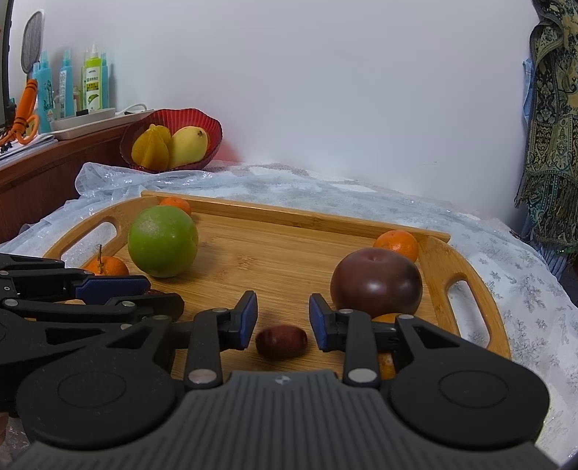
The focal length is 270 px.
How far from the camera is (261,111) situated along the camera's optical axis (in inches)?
23.15

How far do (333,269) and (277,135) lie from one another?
455 millimetres

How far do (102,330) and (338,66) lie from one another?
1.984 ft

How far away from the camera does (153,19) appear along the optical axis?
50.5cm

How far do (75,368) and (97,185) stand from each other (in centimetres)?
44.7

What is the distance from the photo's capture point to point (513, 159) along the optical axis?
0.474 meters

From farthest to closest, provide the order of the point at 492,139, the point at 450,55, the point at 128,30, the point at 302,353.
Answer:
the point at 128,30, the point at 492,139, the point at 450,55, the point at 302,353

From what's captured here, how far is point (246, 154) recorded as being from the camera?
0.647 meters

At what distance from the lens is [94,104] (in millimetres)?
510

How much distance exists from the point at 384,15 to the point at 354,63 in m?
0.140

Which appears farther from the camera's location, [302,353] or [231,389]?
[302,353]

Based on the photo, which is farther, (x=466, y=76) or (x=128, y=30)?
(x=128, y=30)

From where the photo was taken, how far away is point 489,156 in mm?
495

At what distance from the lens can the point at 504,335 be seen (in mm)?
131

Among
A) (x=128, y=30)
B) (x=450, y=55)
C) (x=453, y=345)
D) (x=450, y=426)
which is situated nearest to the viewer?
(x=450, y=426)

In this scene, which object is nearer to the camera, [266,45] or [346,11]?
[346,11]

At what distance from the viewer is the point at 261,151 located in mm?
634

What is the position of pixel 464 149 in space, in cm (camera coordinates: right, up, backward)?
(39.9, 19.3, -50.8)

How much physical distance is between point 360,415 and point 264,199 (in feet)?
1.192

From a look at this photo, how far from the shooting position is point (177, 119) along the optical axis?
566mm

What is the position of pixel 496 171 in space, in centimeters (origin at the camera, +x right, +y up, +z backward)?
(49.9, 14.9, -50.4)

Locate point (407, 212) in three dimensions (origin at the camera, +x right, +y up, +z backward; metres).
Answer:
(0.185, 0.035, -0.399)

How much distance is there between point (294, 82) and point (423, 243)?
0.456 metres
